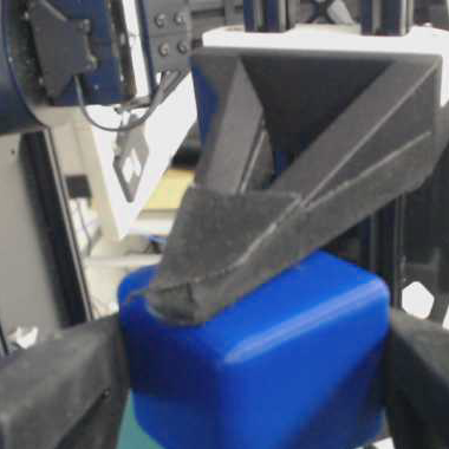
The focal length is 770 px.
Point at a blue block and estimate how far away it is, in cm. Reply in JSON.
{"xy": [258, 395], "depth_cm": 13.0}
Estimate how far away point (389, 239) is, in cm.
20.8
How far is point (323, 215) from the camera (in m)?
0.156
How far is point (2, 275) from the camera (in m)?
0.655
